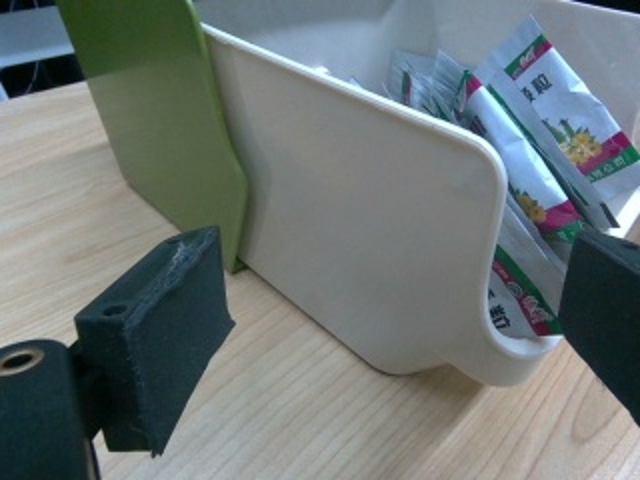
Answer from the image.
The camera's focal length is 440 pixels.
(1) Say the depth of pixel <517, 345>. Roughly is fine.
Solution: 11 centimetres
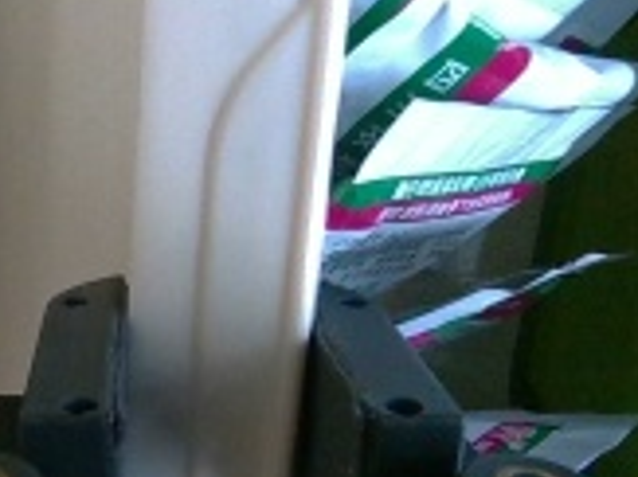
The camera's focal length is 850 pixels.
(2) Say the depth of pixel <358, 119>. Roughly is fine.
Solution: 11 centimetres
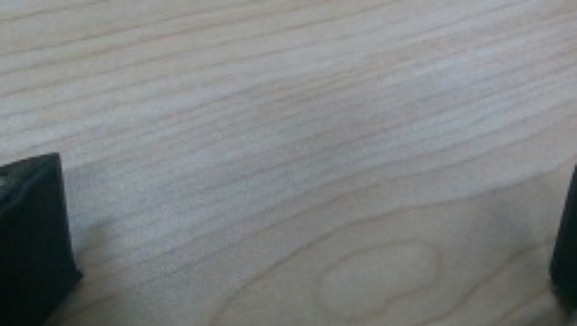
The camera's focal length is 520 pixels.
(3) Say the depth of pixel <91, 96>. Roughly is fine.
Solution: 11 centimetres
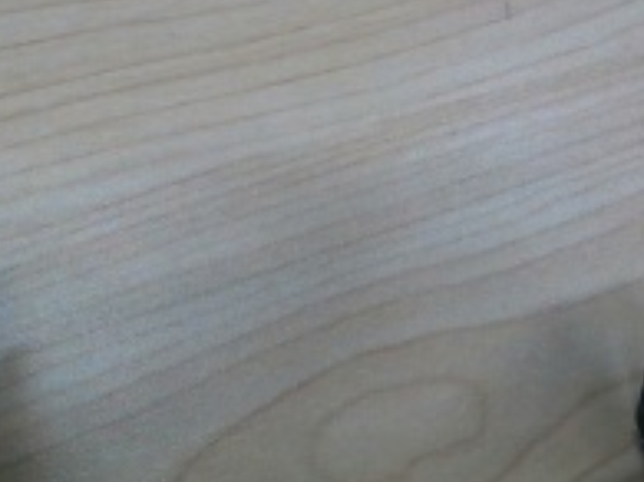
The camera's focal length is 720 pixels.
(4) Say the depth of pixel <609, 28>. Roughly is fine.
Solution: 13 centimetres
